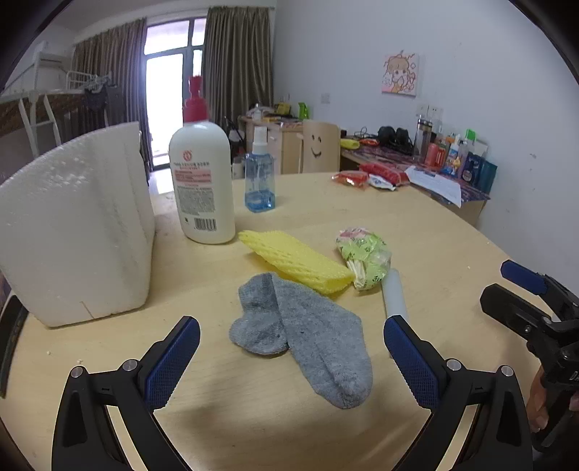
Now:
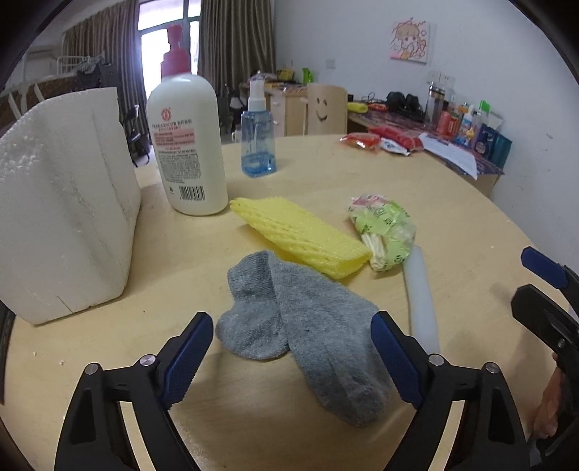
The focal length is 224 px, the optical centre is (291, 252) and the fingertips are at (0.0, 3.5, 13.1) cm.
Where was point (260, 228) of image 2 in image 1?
[264, 255]
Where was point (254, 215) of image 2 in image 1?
[259, 245]
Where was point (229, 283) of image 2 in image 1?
[240, 297]
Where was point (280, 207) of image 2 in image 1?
[280, 239]
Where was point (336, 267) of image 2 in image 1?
[324, 284]
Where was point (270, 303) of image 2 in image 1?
[273, 313]
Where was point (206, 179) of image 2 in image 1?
[218, 213]
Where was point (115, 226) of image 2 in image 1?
[140, 246]
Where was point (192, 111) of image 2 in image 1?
[210, 155]
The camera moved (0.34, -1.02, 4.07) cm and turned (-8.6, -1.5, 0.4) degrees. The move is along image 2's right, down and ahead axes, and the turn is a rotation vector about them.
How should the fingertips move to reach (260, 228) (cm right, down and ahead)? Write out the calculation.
Same point in image 1: (264, 255)
Lens distortion: small
Without the rotation = (264, 255) rotated by (8.6, 1.5, -0.4) degrees = (270, 221)
Disparity in x = 270 - 260 = 10 px
Pixels from centre = 270 - 291 = -21 px
Depth = (focal length * move right - pixels from centre * move ahead) / disparity = (224 * 0.34 - (-21) * 4.07) / 10 = (76.16 - (-85.47)) / 10 = 161.63 / 10 = 16.2 cm
Right of the camera = (x - centre x) * depth / focal length = (260 - 291) * 16.2 / 224 = -2.2 cm
Down from the camera = (y - centre y) * depth / focal length = (228 - 252) * 16.2 / 224 = -1.7 cm
From the fingertips = (right, down, depth) - fingertips = (-2.2, -1.7, 16.2) - (0.0, 3.5, 13.1) = (-2.2, -5.2, 3.1) cm
Between the fingers? no
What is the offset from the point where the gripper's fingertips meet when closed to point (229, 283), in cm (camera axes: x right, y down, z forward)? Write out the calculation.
Same point in image 1: (240, 297)
Lens distortion: small
Without the rotation = (240, 297) rotated by (8.6, 1.5, -0.4) degrees = (247, 263)
Disparity in y = 263 - 283 = -20 px
Pixels from centre = 263 - 252 = 11 px
Depth = (focal length * move down - pixels from centre * move ahead) / disparity = (224 * (-1.02) - 11 * 4.07) / (-20) = (-228.48 - 44.77) / (-20) = -273.25 / (-20) = 13.7 cm
Right of the camera = (x - centre x) * depth / focal length = (229 - 291) * 13.7 / 224 = -3.8 cm
Down from the camera = (y - centre y) * depth / focal length = (283 - 252) * 13.7 / 224 = 1.9 cm
From the fingertips = (right, down, depth) - fingertips = (-3.8, 1.9, 13.7) - (0.0, 3.5, 13.1) = (-3.8, -1.6, 0.6) cm
Between the fingers? maybe
